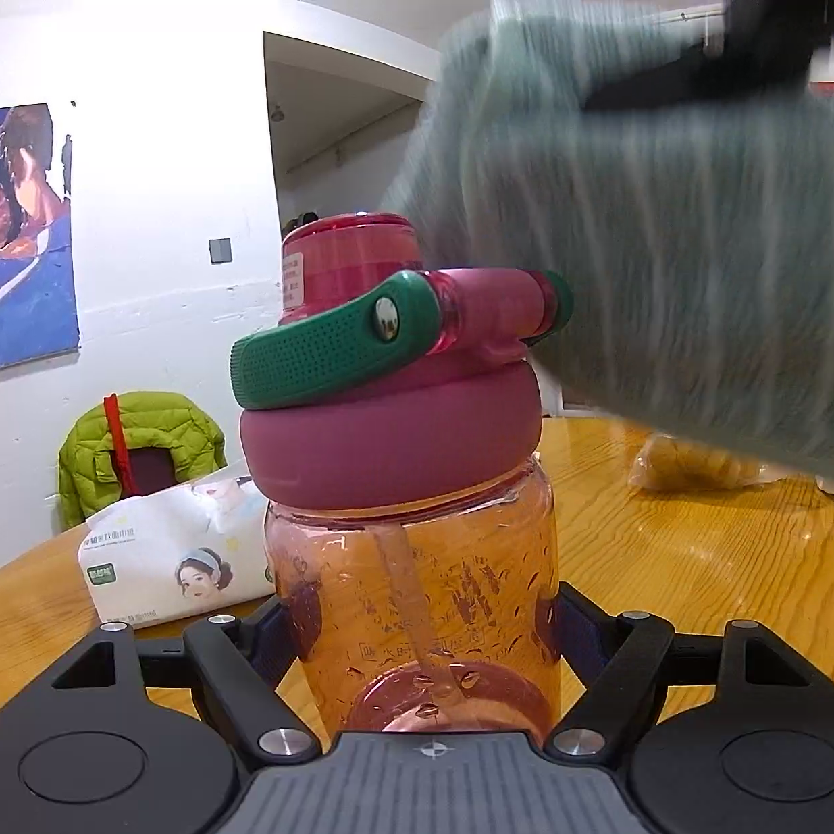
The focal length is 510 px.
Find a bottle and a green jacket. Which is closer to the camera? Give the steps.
Bottle: pixel (389, 398), depth ≈ 9.0 cm
Green jacket: pixel (157, 419), depth ≈ 127.6 cm
Comparison: 9.0 < 127.6
Closer to the camera: bottle
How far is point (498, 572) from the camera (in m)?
0.101
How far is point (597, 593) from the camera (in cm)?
28.8
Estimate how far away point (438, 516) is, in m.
0.097
